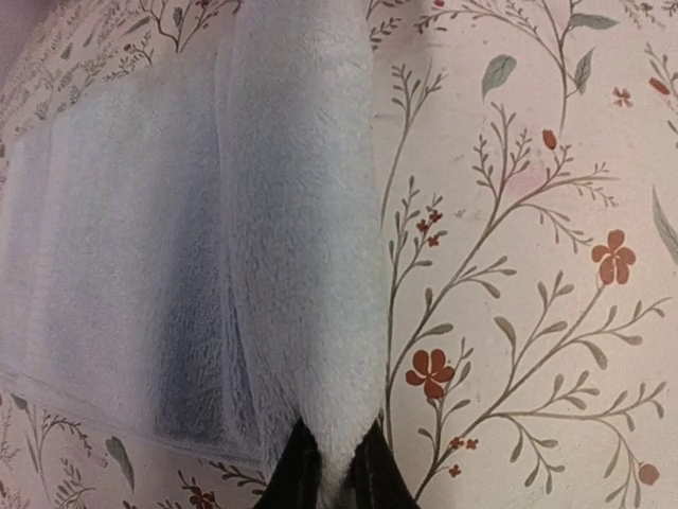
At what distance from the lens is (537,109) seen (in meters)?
0.115

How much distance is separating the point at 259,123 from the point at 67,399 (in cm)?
15.7

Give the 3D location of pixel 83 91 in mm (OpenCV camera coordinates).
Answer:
(-189, -118, 208)

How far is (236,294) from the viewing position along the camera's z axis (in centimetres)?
10.9

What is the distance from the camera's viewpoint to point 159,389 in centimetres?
11.7

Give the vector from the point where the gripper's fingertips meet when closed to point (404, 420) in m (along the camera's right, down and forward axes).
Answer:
(0.021, 0.002, 0.010)

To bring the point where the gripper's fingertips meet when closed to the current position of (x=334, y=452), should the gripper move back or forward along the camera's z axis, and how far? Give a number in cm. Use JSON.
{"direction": "back", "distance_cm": 1.9}

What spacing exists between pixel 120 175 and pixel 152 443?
0.120 m

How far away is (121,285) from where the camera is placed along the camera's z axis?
130 millimetres

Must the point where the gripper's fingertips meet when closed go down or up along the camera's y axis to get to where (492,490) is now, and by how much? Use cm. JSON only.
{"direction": "down", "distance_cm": 2.5}

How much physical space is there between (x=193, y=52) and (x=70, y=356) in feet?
0.565

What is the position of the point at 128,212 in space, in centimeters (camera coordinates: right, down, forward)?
(-8.8, -1.6, 13.6)

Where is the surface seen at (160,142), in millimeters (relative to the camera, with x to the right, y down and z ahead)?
(-77, -46, 141)

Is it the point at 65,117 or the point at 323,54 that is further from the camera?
the point at 65,117

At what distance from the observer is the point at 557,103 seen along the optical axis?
114mm

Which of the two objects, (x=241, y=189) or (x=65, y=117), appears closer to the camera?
(x=241, y=189)

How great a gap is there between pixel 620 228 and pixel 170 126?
0.182 meters

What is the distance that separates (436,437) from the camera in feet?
0.327

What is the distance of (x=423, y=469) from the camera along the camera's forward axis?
9.8 centimetres

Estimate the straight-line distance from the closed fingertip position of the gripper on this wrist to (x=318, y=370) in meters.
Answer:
0.024

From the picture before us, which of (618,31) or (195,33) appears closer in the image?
(618,31)

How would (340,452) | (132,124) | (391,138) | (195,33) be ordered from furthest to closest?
(195,33), (132,124), (391,138), (340,452)

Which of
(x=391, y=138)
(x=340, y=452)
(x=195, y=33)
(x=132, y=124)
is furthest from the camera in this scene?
(x=195, y=33)

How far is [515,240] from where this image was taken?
4.25 inches

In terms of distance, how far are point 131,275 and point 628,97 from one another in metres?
0.216

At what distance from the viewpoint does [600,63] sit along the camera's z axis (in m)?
0.112

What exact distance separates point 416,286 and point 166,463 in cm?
12.4
